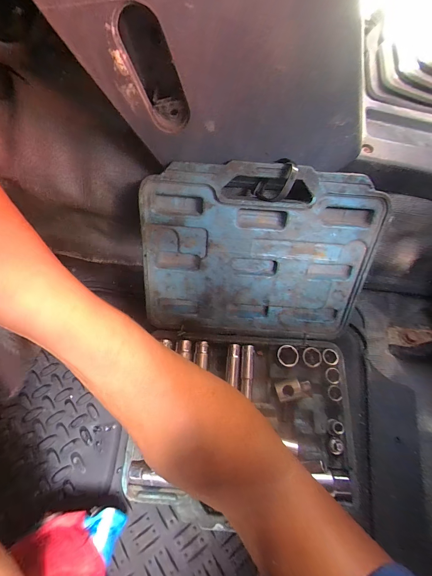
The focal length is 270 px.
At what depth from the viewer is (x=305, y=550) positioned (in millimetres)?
181

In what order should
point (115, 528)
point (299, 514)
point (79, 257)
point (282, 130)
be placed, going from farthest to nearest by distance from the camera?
point (79, 257)
point (115, 528)
point (282, 130)
point (299, 514)

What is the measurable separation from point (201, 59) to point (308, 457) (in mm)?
370

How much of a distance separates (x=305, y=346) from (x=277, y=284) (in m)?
0.09

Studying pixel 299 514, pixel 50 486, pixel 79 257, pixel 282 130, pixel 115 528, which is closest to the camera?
pixel 299 514

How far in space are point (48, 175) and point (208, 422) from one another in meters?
0.30

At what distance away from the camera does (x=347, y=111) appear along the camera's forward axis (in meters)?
0.21

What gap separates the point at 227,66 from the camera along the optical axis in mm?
183

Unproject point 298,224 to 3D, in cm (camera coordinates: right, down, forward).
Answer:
(8.4, -6.4, 27.1)

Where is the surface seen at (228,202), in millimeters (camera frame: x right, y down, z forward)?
(12, -84, 262)

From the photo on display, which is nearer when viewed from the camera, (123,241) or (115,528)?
(115,528)

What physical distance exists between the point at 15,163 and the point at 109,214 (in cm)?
10.2

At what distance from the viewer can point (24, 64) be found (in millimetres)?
248

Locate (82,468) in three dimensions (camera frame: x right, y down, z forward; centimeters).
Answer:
(-15.5, 20.9, 31.1)

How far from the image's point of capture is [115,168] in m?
0.29

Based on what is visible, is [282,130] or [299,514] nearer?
[299,514]

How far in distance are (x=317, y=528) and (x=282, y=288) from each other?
207 millimetres

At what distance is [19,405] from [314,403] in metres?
0.35

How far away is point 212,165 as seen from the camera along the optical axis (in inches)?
9.59

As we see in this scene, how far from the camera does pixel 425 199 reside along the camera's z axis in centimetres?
29.3

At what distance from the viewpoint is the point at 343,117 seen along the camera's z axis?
0.713 feet

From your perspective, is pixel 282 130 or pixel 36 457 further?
pixel 36 457

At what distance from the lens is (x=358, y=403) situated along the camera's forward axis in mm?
326
